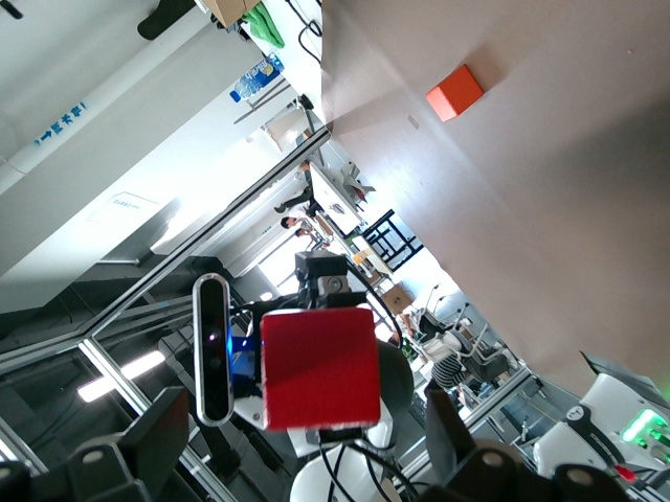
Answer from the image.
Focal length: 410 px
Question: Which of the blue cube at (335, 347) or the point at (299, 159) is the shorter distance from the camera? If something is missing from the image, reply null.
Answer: null

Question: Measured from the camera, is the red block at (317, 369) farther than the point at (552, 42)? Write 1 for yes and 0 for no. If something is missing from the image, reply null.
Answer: 0

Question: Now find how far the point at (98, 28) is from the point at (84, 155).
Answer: As the crow flies, the point at (84, 155) to the point at (98, 28) is 77 cm.

